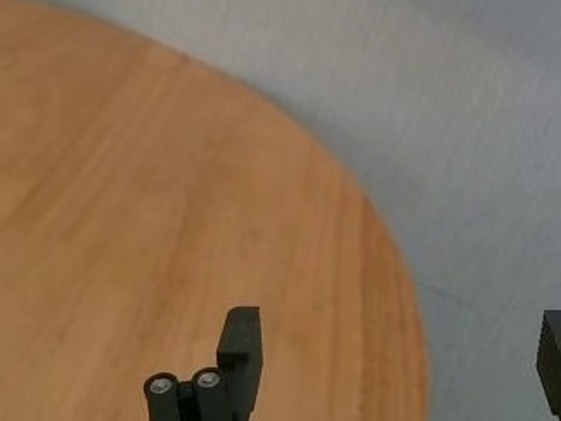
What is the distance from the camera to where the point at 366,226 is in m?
0.46

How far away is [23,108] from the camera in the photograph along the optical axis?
18.22 inches

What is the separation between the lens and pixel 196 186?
0.45 metres

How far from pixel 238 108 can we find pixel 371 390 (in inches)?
10.78

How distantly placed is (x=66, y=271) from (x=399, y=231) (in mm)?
324

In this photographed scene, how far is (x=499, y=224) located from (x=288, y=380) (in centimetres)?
29.9

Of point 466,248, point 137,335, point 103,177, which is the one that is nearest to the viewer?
point 137,335

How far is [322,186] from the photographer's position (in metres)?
0.49

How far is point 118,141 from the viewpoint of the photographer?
1.520 feet

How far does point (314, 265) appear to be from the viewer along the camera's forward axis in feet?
1.36

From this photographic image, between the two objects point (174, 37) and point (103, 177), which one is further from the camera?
point (174, 37)

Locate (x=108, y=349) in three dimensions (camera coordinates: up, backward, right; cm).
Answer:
(-6.2, -32.6, -7.7)

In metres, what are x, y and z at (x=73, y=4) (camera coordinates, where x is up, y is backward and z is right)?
(0.184, -0.617, -0.184)

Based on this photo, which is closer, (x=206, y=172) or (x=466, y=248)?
(x=206, y=172)

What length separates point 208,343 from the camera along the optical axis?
0.34m

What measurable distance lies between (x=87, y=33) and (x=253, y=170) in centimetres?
21.1

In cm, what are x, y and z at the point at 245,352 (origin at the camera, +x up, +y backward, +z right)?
(-3.1, -15.4, -0.7)

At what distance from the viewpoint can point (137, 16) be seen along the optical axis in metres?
0.60

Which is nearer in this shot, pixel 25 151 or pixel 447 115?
pixel 25 151

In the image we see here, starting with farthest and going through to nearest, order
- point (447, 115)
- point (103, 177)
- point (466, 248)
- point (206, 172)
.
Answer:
1. point (466, 248)
2. point (447, 115)
3. point (206, 172)
4. point (103, 177)

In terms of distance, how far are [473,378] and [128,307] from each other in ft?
1.36

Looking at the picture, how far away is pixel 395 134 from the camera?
1.846 ft

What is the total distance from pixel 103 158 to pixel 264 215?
0.11 metres
